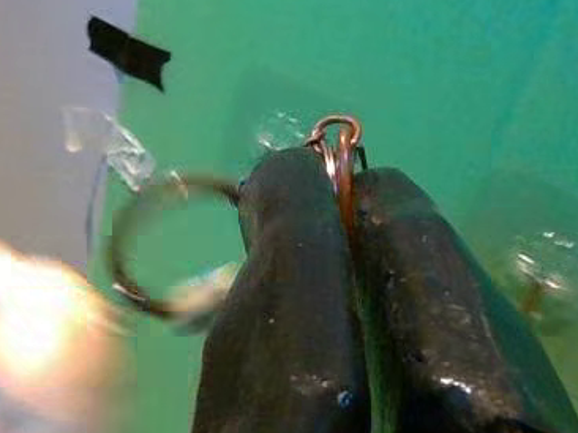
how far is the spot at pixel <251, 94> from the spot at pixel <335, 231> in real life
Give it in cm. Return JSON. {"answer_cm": 20.5}
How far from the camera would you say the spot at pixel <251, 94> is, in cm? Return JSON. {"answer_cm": 26.9}
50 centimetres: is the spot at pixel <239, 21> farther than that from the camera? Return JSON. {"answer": false}
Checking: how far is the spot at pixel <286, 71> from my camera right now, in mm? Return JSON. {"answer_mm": 255}
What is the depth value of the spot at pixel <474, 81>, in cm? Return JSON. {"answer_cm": 20.5}
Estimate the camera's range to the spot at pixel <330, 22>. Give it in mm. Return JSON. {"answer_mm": 237}
